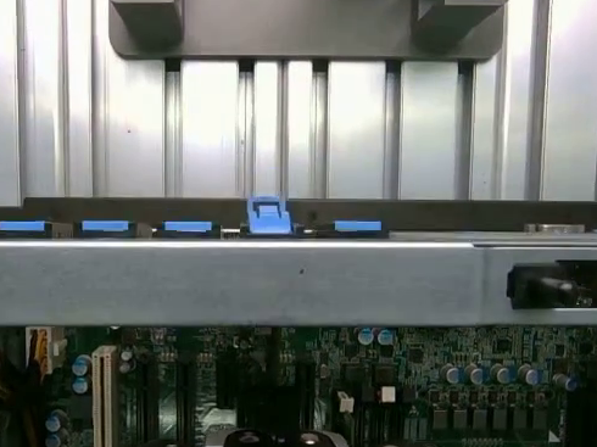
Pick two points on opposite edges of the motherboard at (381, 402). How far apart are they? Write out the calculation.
Real span ≈ 27.4 cm
Edge pixels: (47, 404), (566, 401)
Span in pixels = sqrt((566 - 47)^2 + (404 - 401)^2) = 519 px
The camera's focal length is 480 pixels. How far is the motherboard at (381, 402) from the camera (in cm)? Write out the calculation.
Distance = focal length * real span / span in pixels = 480 * 27.4 / 519 = 25.3 cm
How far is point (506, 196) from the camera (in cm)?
26.3
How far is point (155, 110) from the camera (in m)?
0.261
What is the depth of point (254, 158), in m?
0.262
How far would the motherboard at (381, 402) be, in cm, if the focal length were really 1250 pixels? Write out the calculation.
Distance = focal length * real span / span in pixels = 1250 * 27.4 / 519 = 66.0 cm
